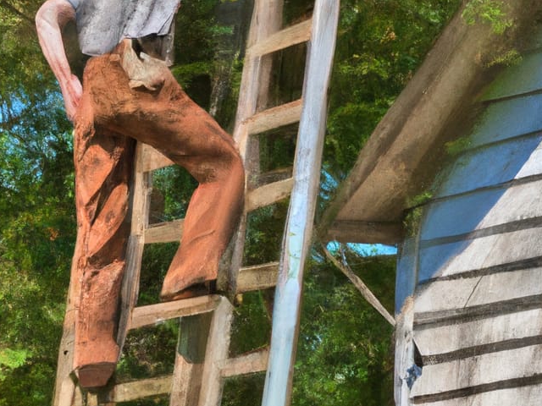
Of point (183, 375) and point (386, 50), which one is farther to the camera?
point (386, 50)

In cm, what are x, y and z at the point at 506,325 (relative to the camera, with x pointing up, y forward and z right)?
(-47, 1133, 90)

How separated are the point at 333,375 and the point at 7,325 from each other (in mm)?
2601

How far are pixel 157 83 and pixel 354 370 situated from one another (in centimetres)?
266

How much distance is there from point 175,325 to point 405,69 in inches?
93.6

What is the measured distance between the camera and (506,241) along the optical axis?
37.8 ft

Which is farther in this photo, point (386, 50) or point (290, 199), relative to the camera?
point (386, 50)

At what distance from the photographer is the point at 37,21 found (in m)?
12.0

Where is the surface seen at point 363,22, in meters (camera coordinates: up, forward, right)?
(0.84, 13.81, 0.43)

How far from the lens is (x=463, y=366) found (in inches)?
455

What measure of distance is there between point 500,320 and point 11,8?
16.4ft

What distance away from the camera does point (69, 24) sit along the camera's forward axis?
472 inches

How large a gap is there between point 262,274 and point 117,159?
128cm

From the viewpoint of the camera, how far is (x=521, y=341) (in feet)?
36.7

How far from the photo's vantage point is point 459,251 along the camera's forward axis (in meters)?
11.9

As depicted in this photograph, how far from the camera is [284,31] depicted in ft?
36.8

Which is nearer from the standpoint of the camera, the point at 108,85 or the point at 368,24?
the point at 108,85

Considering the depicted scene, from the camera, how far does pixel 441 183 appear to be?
39.9 feet

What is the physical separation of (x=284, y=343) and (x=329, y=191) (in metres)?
3.47

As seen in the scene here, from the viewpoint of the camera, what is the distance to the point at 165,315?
11.0 m

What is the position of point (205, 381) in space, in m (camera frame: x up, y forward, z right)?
(-0.64, 10.71, -0.24)
